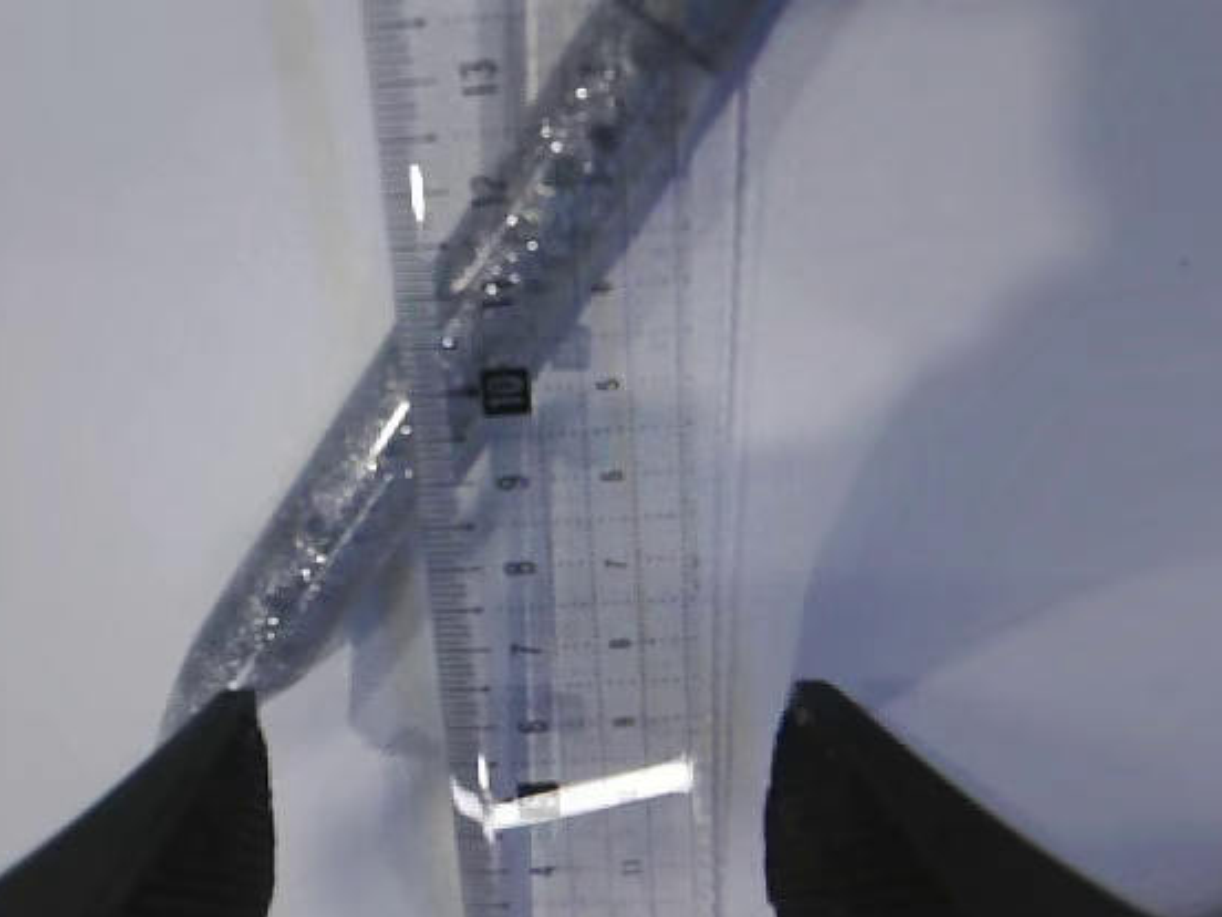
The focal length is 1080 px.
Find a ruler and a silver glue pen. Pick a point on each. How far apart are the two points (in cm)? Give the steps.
Ruler: pixel (572, 455), depth ~ 12.1 cm
Silver glue pen: pixel (645, 76), depth ~ 10.7 cm
Offset in the image plane ~ 3.7 cm
Depth offset = 12.1 - 10.7 = 1.4 cm
Total distance = sqrt(offset in the image plane**2 + depth offset**2) = sqrt(3.7**2 + 1.4**2) = 4.0 cm
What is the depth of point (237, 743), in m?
0.103
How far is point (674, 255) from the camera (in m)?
0.116
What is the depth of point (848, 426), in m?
0.120
